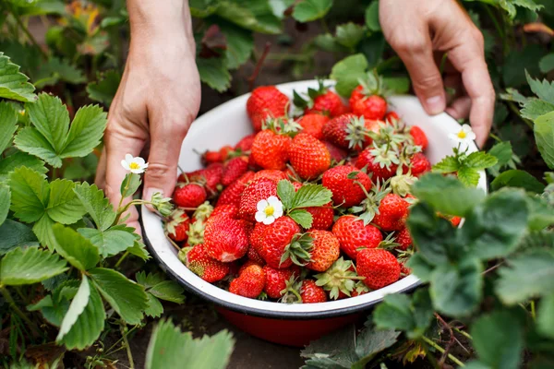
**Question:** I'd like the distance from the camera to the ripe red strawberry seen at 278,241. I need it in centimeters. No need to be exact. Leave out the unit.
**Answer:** 72

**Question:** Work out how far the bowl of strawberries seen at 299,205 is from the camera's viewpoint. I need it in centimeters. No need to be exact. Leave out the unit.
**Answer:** 74

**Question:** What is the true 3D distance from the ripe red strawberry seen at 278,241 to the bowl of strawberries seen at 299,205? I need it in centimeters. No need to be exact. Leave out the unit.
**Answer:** 4

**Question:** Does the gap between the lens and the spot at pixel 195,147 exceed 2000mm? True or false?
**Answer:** false

